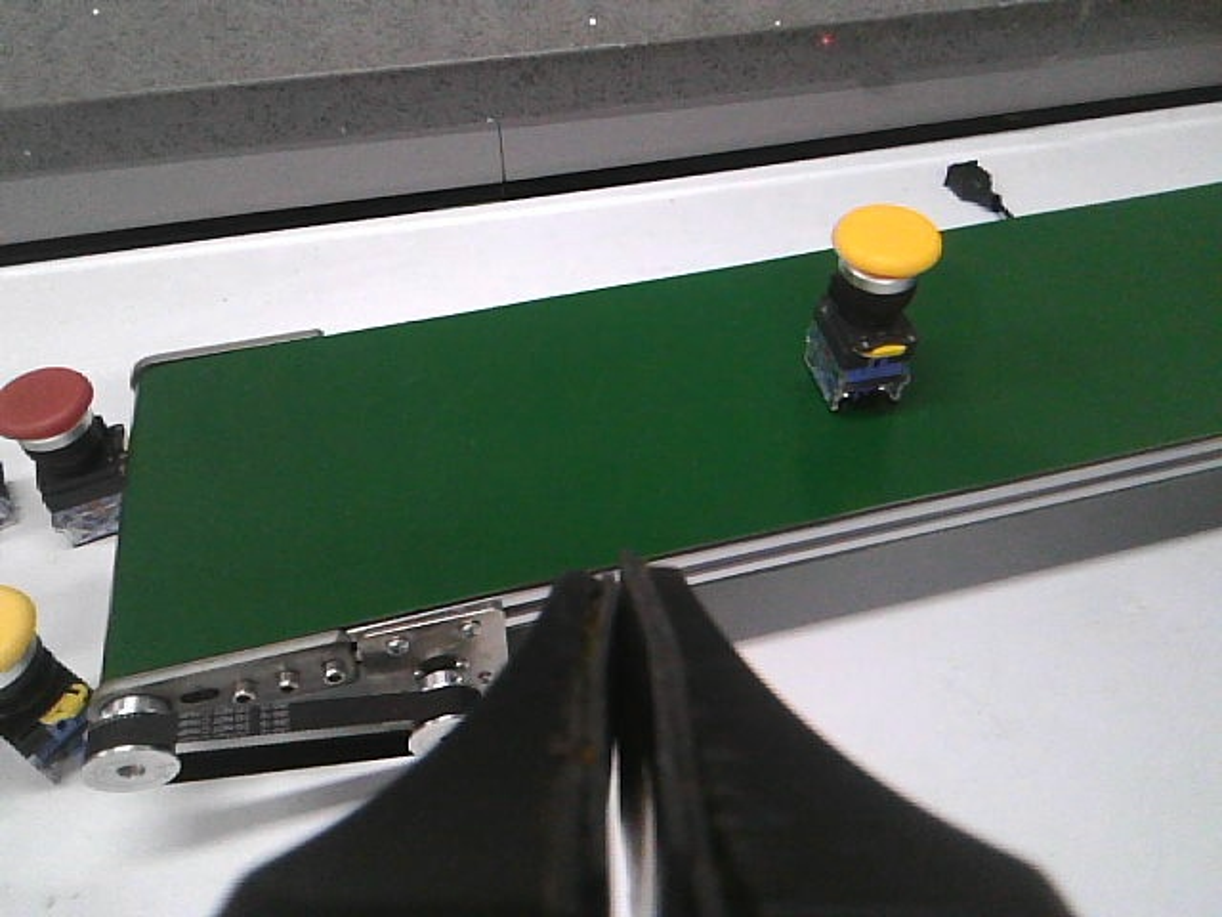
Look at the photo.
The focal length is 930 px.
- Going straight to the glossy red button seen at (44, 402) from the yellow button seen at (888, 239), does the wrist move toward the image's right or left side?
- left
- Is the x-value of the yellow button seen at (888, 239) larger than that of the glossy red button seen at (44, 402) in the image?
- yes
